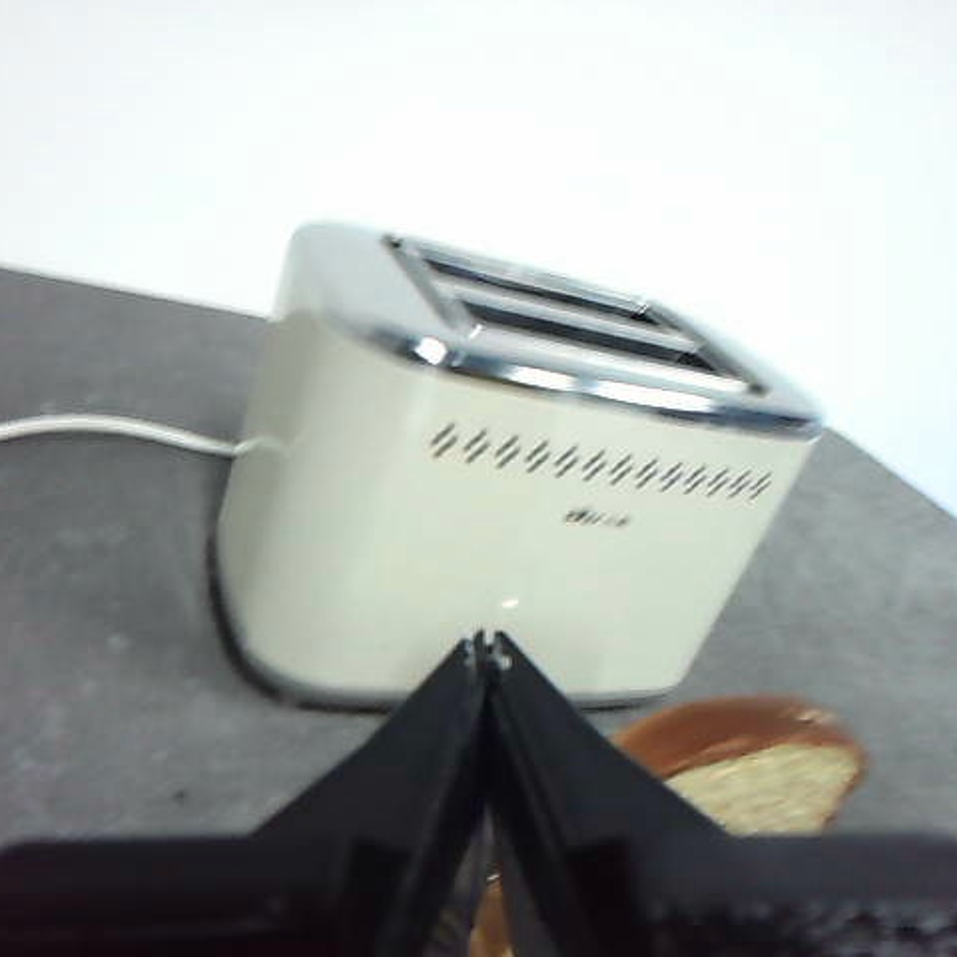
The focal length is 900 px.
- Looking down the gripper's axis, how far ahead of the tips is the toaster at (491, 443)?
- 8.3 inches
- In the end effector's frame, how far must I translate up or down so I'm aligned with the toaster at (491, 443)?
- down by 1.4 inches
